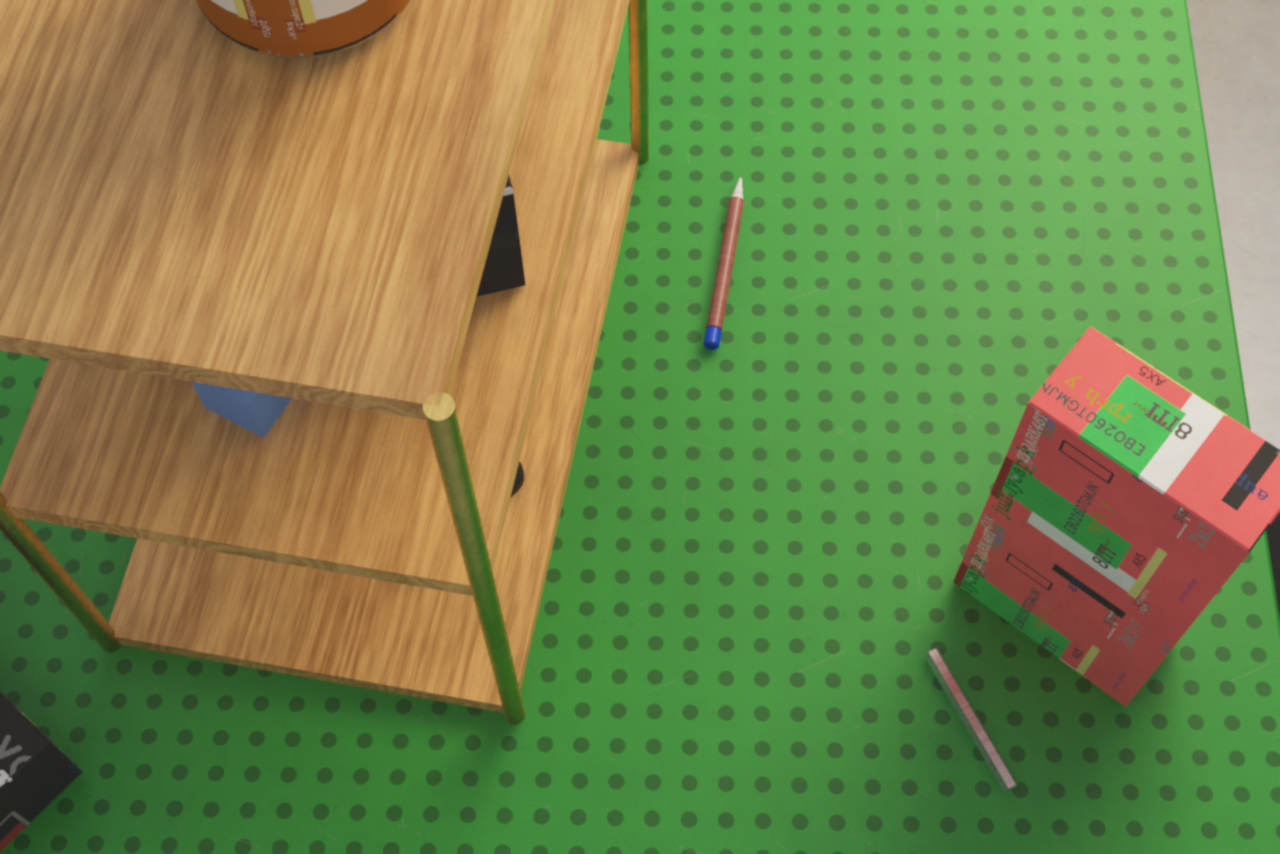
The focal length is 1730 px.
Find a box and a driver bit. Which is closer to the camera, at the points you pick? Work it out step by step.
Box: at (1118, 515), depth: about 63.4 cm
Driver bit: at (971, 720), depth: about 74.2 cm
Depths: 63.4 < 74.2
Closer to the camera: box
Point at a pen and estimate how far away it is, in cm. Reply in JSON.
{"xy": [724, 269], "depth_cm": 84.3}
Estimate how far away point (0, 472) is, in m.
0.81
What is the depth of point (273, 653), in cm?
75.4
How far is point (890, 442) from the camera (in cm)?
80.8
